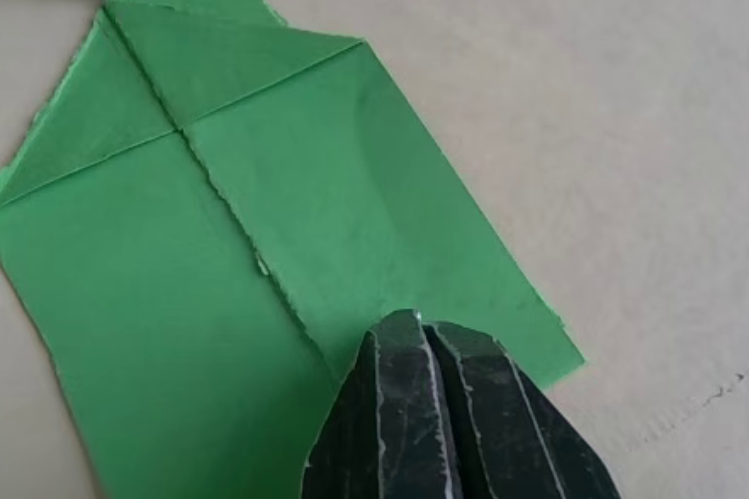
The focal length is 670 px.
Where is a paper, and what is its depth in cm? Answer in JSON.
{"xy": [228, 194], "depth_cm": 11.6}
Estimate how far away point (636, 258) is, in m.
0.110
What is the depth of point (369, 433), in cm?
6.6
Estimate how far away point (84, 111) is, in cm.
12.6
